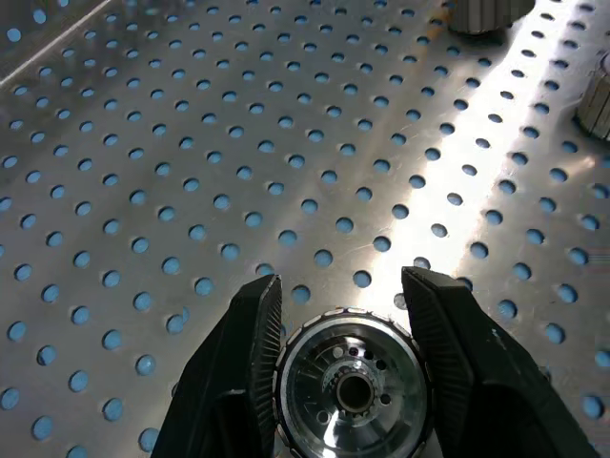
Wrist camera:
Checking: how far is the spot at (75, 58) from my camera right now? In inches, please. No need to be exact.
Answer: Roughly 8 in.
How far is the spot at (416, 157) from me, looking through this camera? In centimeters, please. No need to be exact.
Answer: Roughly 17 cm.
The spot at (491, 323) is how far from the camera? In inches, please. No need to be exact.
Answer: Roughly 3 in.
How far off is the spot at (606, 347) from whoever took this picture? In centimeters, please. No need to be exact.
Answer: Roughly 13 cm.
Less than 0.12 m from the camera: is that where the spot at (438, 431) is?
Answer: Yes.
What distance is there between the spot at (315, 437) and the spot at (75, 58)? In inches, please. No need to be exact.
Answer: Roughly 9 in.
